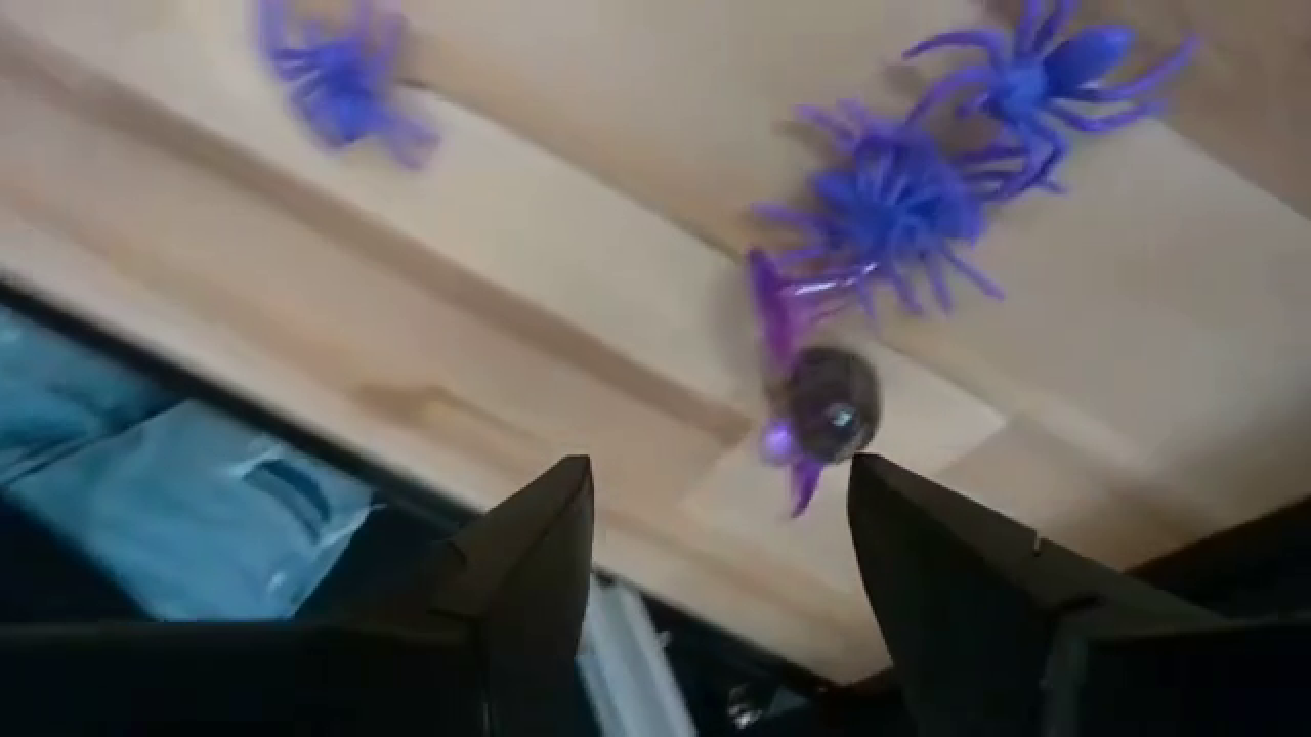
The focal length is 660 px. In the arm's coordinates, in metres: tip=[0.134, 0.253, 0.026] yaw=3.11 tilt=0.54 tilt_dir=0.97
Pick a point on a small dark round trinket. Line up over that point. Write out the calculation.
Small dark round trinket: pixel (828, 400)
Where the gripper would land: (770, 356)
Gap right in the image ≈ 0.013 m
Gap up in the image ≈ 0.001 m
Image right, in the arm's axes = (cos(yaw), sin(yaw)) = (cos(3.11), sin(3.11)) = (-1.000, 0.032)
Image up, in the arm's axes = (-sin(yaw), cos(yaw)) = (-0.032, -1.000)
Move = gap right × image right + gap up × image up = 0.013 × (-1.000, 0.032) + 0.001 × (-0.032, -1.000) = (-0.013, -0.001) m
Goal = tip + move = (0.134, 0.253) + (-0.013, -0.001) = (0.121, 0.252) m
Length of the move = √((-0.013)² + (-0.001)²) = 0.013 m
Already lined up (within 0.02 m)? 0.013 < 0.02, so yes
